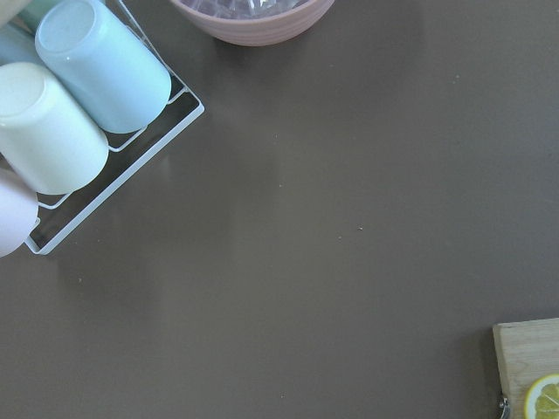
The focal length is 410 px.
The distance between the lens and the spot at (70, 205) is 42.4 centimeters.
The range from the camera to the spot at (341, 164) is 41.0 centimeters.
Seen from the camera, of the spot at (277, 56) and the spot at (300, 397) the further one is the spot at (277, 56).
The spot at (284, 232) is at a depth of 40.4 centimeters.
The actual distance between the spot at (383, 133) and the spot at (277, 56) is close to 14.0 centimeters.
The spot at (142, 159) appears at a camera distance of 42.2 centimeters.
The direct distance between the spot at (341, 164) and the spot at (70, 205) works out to 28.4 centimeters.
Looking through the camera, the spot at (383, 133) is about 41.2 centimeters away.
